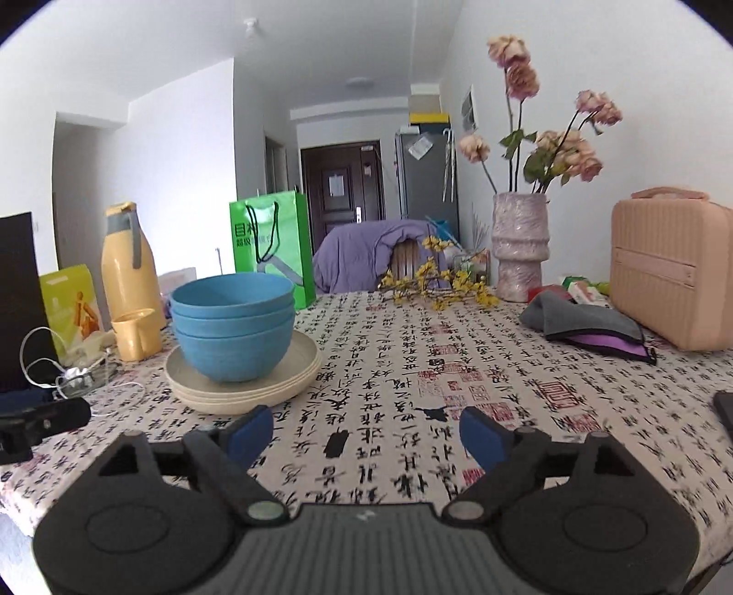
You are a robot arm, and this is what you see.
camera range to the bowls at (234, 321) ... 0.30m
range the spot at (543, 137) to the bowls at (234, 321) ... 0.76m
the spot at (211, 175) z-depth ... 2.59m
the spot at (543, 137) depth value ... 0.62m
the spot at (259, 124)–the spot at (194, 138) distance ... 0.82m
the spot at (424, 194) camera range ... 3.02m
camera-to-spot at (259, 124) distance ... 3.01m
